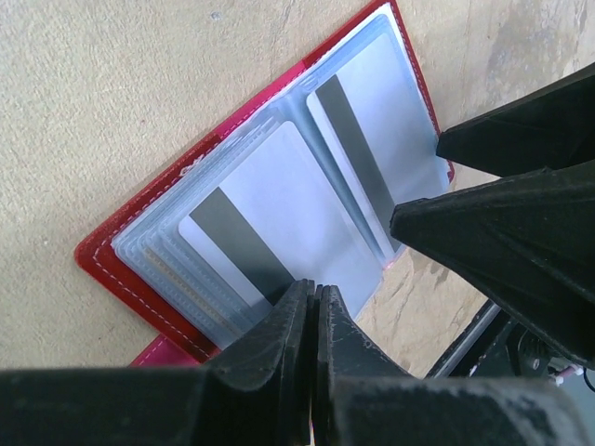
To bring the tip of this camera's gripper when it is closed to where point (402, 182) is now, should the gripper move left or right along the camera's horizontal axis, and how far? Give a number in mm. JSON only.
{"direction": "right", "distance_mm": 42}

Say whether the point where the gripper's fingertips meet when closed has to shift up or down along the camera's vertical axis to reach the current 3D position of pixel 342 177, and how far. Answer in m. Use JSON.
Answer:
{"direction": "up", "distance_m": 0.043}

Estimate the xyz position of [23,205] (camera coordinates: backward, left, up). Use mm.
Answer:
(-114, 73, 5)

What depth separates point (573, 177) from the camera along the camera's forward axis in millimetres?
103

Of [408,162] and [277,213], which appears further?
[408,162]

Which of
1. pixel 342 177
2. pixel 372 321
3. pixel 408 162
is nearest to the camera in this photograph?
pixel 342 177

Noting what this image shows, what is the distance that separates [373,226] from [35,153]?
0.123 m

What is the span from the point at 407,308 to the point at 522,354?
15.2 centimetres

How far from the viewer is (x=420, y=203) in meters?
0.143

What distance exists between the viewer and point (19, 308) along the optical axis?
0.387ft

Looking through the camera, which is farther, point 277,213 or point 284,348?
point 277,213

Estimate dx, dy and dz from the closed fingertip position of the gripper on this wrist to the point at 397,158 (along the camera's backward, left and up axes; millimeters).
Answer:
(-32, -39, 55)

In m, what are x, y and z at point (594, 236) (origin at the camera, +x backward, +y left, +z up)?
(-0.108, -0.086, -0.004)

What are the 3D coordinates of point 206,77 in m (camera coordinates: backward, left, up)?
(-0.136, 0.030, 0.048)

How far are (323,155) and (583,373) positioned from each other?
46.6 cm

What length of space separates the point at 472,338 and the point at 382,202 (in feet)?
0.522

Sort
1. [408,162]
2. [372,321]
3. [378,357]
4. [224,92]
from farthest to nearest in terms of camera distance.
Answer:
[372,321] → [408,162] → [224,92] → [378,357]

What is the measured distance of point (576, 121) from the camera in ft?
0.501

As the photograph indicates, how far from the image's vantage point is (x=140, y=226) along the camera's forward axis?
12.4 centimetres

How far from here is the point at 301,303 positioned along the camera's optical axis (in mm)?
118

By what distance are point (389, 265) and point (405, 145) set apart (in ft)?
0.188

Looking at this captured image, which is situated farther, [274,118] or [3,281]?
[274,118]

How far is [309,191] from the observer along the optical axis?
15.2 cm

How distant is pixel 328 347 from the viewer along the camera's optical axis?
0.086m

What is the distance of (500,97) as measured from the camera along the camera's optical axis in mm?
241

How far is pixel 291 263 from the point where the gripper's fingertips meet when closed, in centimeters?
1.4

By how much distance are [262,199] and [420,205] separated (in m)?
0.056
